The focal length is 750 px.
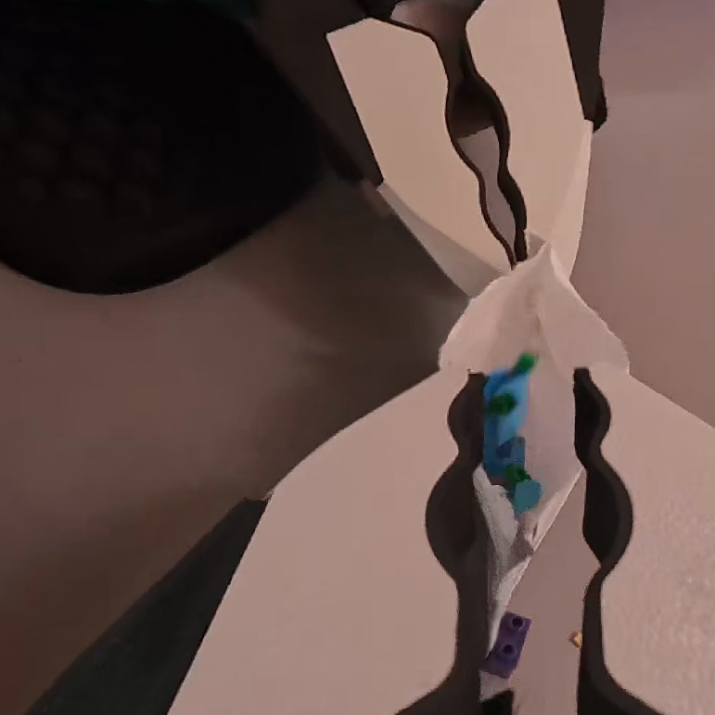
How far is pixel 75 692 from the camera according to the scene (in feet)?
0.250

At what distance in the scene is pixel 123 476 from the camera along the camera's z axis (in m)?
0.244

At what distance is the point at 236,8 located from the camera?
30.1 cm

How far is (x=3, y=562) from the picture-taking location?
231 millimetres

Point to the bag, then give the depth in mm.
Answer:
(511, 314), 169 mm

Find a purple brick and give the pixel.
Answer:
[509, 642]

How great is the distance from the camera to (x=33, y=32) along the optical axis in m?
0.309

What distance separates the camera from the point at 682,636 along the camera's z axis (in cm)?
6.8
